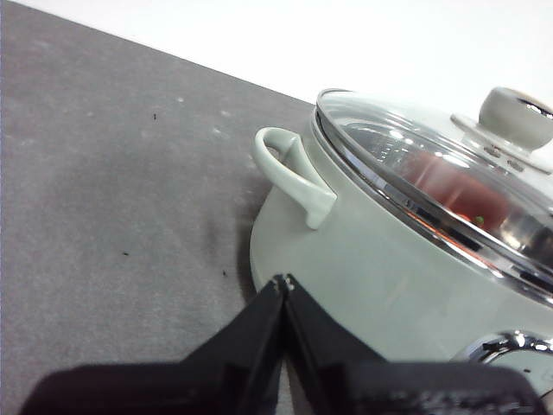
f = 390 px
[request] What left-right shift would put the TCP in line with the steamer @ (380, 260) in cm?
[reply] right 4.8 centimeters
[request] Along the approach direction, how far is the steamer @ (380, 260) past the fingertips in cm?
[reply] 5.7 centimeters
